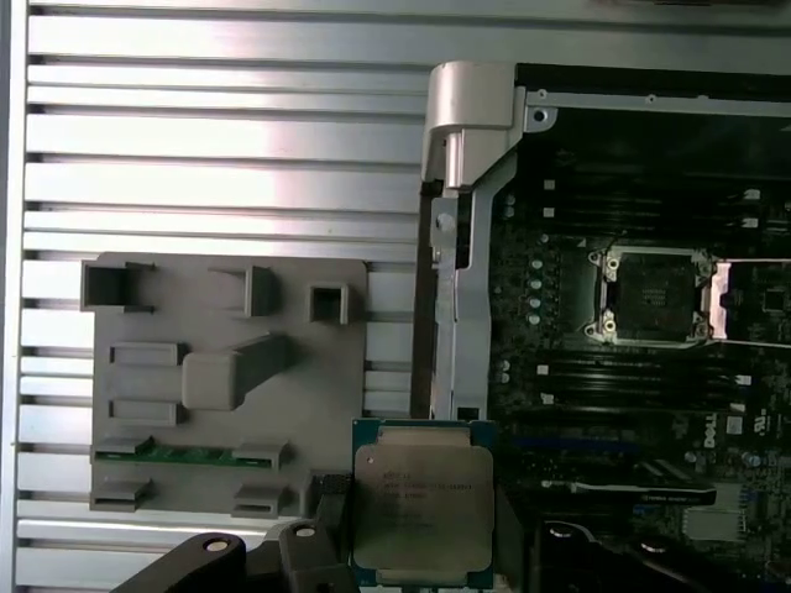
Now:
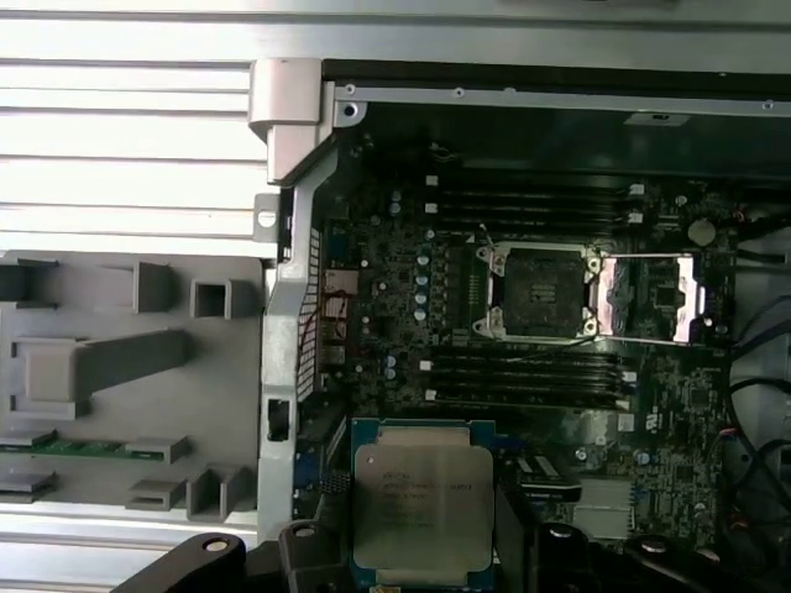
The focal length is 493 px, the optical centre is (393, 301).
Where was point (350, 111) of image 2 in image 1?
[540, 117]
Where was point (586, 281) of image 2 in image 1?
[697, 285]
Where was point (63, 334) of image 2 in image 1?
[165, 339]
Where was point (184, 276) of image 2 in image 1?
[290, 279]
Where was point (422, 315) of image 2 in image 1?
[536, 319]
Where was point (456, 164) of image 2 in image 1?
[569, 169]
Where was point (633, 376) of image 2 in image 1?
[748, 379]
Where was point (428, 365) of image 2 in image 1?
[545, 369]
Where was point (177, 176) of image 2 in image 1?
[277, 177]
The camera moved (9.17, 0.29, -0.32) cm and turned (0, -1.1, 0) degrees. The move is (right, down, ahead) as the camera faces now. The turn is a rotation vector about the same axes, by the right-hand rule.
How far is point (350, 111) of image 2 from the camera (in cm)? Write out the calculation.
In image 1: (540, 117)
Lens distortion: small
Without the rotation = (540, 117) rotated by (0, 1.1, 0) degrees = (550, 116)
Disparity in x = 550 - 350 = 200 px
Pixels from centre = 550 - 393 = 157 px
Depth = (focal length · move right - pixels from centre · move ahead) / disparity = (493 · 9.17 - 157 · (-0.32)) / 200 = (4520.81 - (-50.24)) / 200 = 4571.05 / 200 = 22.9 cm
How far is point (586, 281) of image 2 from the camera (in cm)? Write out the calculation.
In image 1: (697, 285)
Lens distortion: small
Without the rotation = (697, 285) rotated by (0, 1.1, 0) degrees = (710, 285)
Disparity in x = 710 - 586 = 124 px
Pixels from centre = 710 - 393 = 317 px
Depth = (focal length · move right - pixels from centre · move ahead) / disparity = (493 · 9.17 - 317 · (-0.32)) / 124 = (4520.81 - (-101.44)) / 124 = 4622.25 / 124 = 37.3 cm
